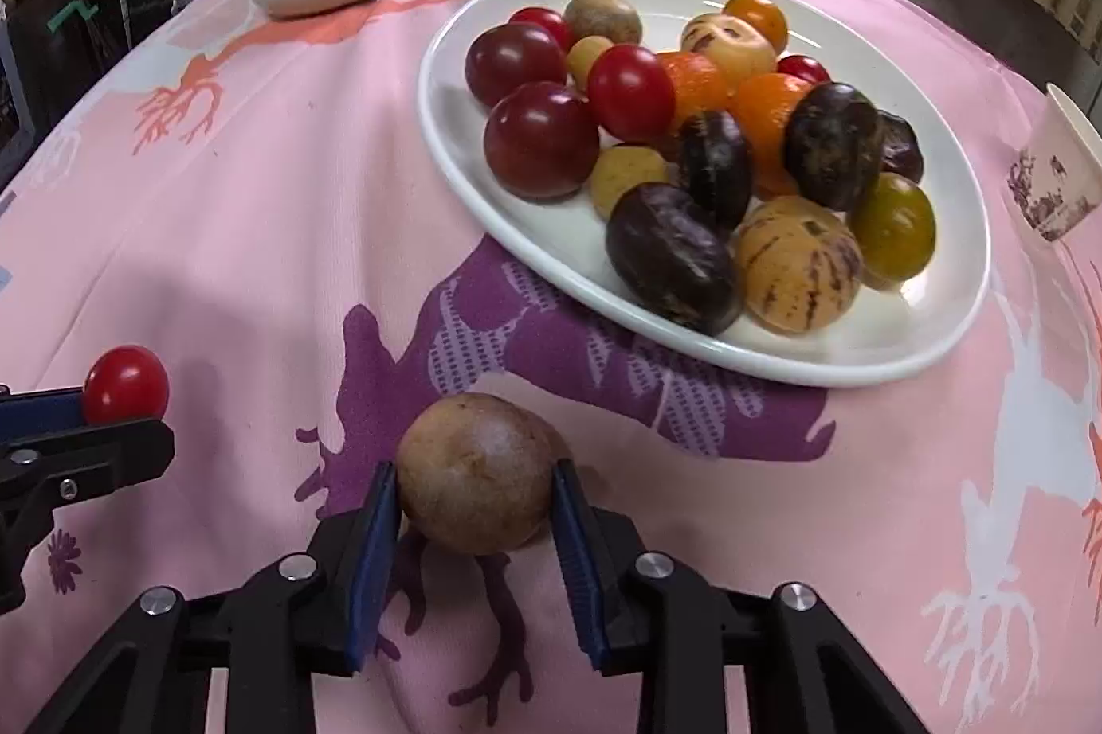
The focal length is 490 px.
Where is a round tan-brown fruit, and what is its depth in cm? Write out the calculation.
Position in the image: (477, 457)
Endpoints: (453, 549), (497, 398)
Apparent size = sqrt((497 - 453)^2 + (549 - 398)^2) = 157 px
True size: about 3.9 cm
Distance = focal length * true size / apparent size = 490 * 3.9 / 157 = 12.2 cm
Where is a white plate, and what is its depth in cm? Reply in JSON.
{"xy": [889, 335], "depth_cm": 12.2}
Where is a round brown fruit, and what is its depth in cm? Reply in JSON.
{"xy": [605, 15], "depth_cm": 18.0}
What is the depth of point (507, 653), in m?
0.116
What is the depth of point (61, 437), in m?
0.086
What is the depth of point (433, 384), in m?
0.152
